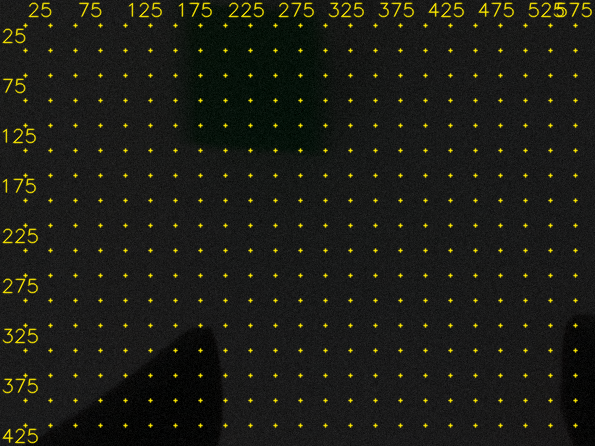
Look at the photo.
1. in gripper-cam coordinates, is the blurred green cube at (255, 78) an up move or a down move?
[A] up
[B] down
[A]
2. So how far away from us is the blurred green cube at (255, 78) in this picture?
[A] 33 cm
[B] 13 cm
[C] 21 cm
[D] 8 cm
[C]
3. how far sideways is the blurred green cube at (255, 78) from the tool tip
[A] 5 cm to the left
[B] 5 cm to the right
[A]
